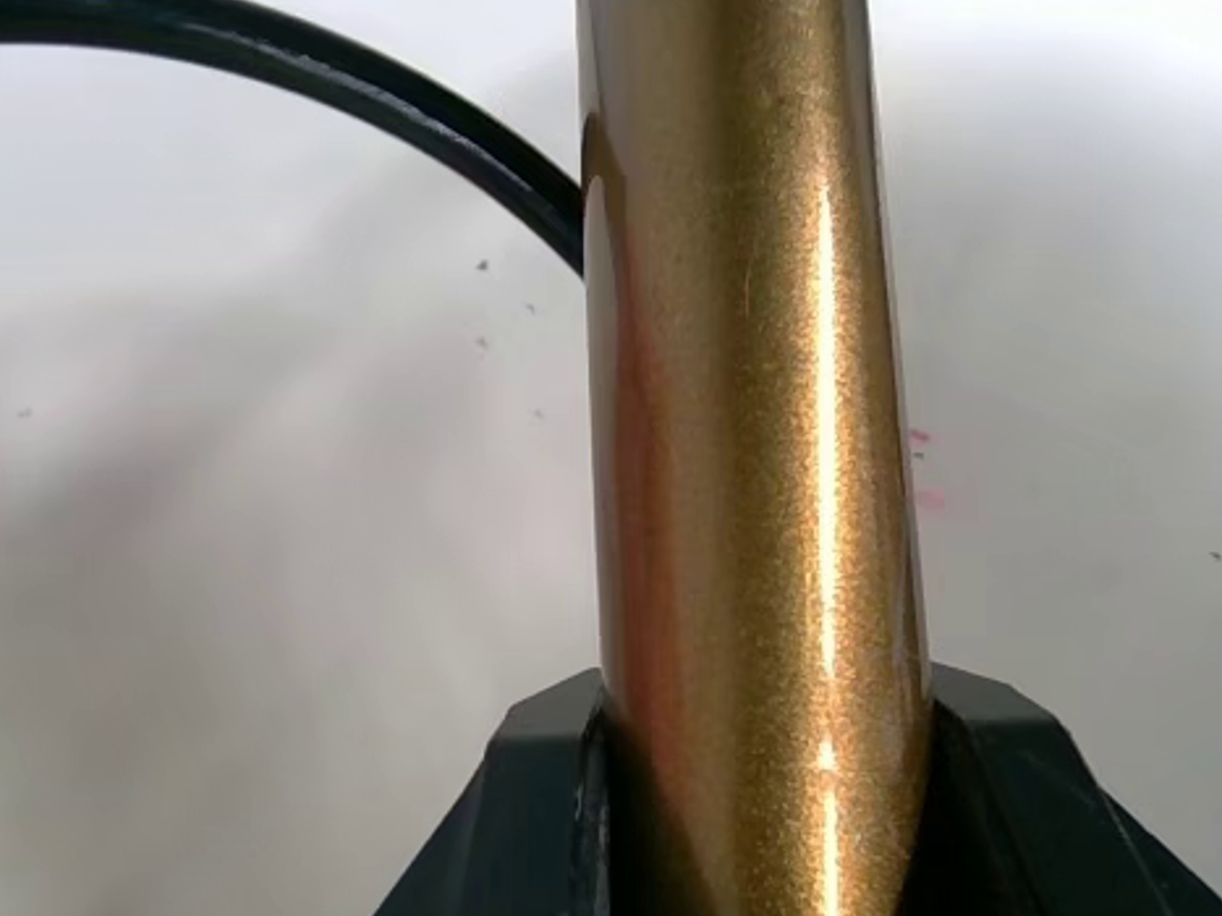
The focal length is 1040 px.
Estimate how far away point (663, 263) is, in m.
0.08
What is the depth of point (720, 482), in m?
0.07
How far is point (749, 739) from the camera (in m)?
0.07
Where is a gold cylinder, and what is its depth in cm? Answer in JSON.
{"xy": [760, 574], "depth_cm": 7.2}
